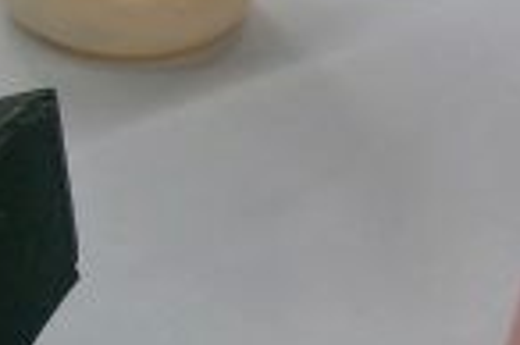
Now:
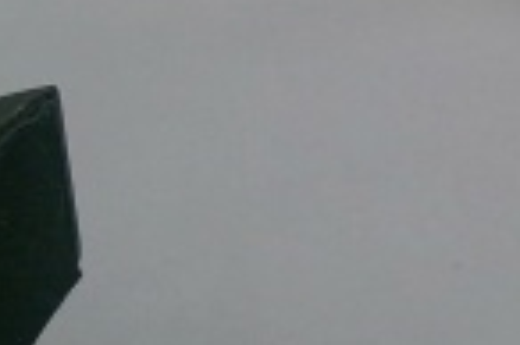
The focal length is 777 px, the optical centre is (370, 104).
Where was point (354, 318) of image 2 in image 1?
out of view
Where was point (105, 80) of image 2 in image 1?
out of view
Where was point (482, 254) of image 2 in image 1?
out of view
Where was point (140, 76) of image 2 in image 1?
out of view
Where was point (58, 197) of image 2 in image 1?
on the gripper
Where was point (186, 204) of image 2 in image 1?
out of view
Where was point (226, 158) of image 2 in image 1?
out of view
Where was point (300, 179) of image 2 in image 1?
out of view
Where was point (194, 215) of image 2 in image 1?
out of view
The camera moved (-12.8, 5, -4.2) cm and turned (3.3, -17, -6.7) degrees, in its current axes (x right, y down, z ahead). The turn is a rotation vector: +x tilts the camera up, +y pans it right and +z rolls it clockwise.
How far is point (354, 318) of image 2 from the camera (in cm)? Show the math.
In image 1: out of view, so can't triangulate
Estimated depth ≈ 18.6 cm
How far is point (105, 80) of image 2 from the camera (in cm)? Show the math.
In image 1: out of view, so can't triangulate
Estimated depth ≈ 25.8 cm
